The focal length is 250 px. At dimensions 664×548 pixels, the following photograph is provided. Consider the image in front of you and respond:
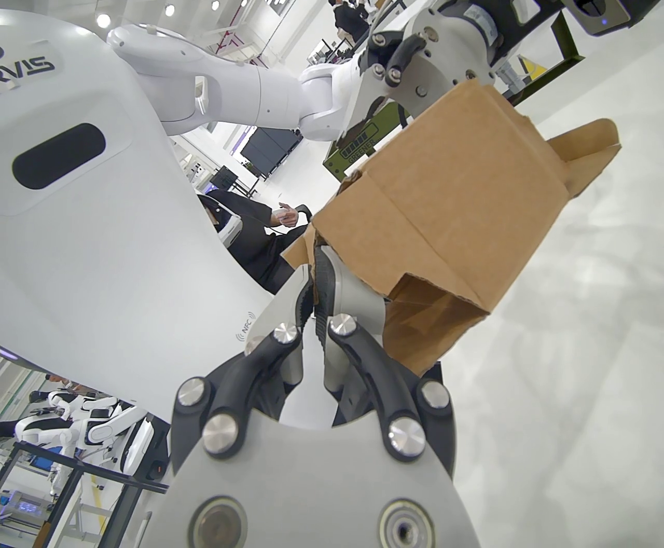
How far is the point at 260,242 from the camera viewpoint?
42.93 inches

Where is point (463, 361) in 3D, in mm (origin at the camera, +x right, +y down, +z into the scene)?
(190, 124, 310)

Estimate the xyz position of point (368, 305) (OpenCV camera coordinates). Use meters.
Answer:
(0.019, 0.015, 0.093)

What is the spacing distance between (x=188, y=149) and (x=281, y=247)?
18.463ft

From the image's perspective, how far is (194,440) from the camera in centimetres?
5.9

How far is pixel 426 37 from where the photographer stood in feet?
0.477

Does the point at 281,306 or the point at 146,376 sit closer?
the point at 281,306

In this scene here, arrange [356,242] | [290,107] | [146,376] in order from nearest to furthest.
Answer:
[356,242], [146,376], [290,107]

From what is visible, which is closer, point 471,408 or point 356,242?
point 356,242

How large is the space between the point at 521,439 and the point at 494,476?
1.80 inches

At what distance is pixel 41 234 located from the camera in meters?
0.160

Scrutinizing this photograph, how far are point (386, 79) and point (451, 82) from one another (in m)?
0.043

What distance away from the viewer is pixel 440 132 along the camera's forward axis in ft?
0.353

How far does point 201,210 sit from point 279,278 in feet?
2.431

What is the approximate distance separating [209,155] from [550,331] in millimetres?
6311

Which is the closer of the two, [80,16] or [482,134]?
[482,134]

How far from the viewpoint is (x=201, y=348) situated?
0.865 feet

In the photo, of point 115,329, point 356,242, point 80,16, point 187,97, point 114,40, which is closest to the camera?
point 356,242

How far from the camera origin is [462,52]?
15.0 cm

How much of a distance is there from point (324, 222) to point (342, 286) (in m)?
0.027

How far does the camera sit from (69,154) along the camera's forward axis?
169 millimetres

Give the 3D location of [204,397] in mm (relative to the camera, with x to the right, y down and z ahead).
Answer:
(-31, 36, 67)

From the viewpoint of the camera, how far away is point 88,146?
0.180 m
